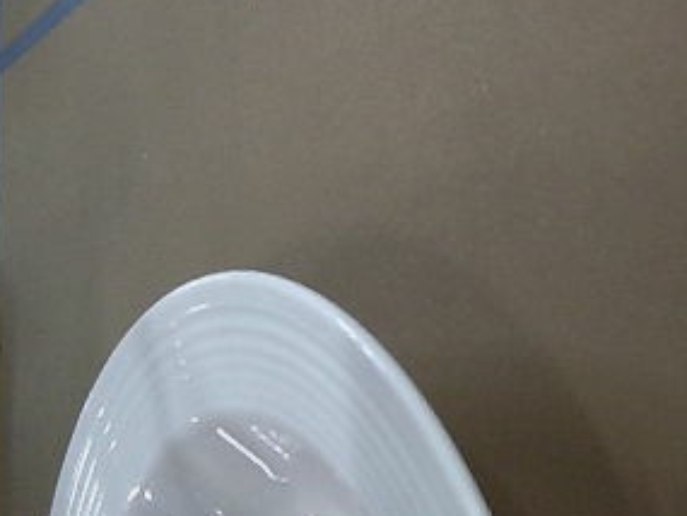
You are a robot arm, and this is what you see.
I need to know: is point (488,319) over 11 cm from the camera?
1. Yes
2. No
1

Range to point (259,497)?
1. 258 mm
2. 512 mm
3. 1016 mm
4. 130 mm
1

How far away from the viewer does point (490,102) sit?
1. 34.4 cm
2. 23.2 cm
2

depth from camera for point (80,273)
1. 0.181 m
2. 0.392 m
2

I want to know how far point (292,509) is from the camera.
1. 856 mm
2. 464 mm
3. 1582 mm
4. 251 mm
4

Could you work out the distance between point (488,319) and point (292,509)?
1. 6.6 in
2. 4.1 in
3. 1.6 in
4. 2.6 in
4

